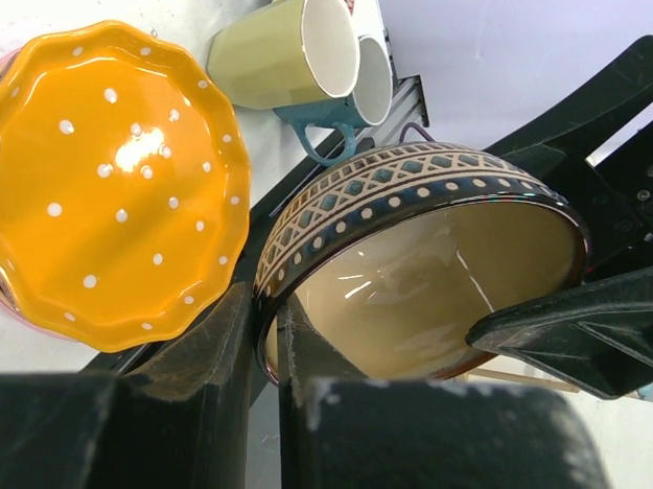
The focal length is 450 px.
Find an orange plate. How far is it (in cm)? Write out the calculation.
Position in the image: (108, 209)
Endpoints: (108, 21), (108, 350)
Apparent span = 350 − 21 = 329 px
Physical span ≈ 18.9 cm
Depth = focal length × physical span / apparent span = 450 × 18.9 / 329 = 25.9 cm
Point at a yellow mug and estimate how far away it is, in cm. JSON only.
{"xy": [283, 55], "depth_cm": 32.9}
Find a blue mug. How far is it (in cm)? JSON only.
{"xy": [348, 113], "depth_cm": 40.6}
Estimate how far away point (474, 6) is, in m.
0.644
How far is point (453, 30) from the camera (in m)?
0.677
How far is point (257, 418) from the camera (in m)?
0.466
